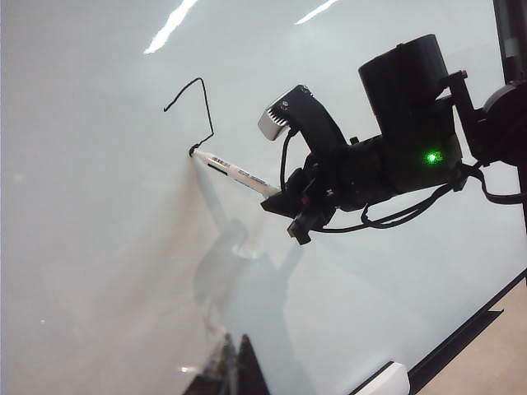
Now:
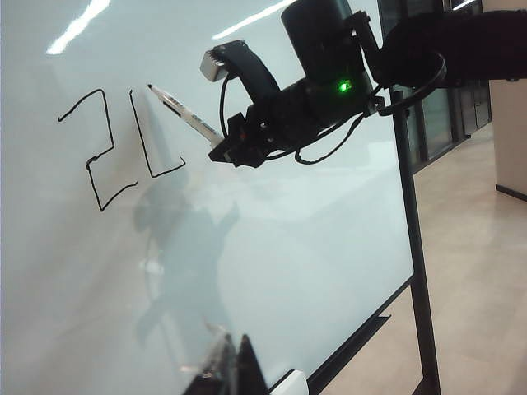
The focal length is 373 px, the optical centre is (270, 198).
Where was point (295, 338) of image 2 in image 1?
[393, 329]
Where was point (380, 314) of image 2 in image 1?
[490, 309]
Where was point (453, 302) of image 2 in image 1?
out of view
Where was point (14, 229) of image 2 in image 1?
[129, 213]
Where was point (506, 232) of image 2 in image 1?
out of view
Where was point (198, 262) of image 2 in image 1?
[293, 247]
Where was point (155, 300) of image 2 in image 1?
[253, 283]
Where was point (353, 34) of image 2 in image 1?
moved
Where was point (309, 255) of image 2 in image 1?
[408, 243]
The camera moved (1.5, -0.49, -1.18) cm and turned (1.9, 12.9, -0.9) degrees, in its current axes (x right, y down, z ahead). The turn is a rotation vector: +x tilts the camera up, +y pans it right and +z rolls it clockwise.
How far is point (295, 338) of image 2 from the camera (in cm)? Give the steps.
Same point in image 1: (393, 329)
Lens distortion: small
With the camera's turn undone = (393, 329) rotated by (-1.9, -12.9, 0.9) degrees = (304, 338)
Shift in x = 304 - 295 = 9 px, too small to triangulate
Depth by eye ≈ 68.4 cm
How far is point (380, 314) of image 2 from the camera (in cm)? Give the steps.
Same point in image 1: (490, 309)
Lens distortion: small
With the camera's turn undone = (490, 309) rotated by (-1.9, -12.9, 0.9) degrees = (388, 314)
Shift in x = 388 - 380 = 8 px, too small to triangulate
Depth by eye ≈ 89.2 cm
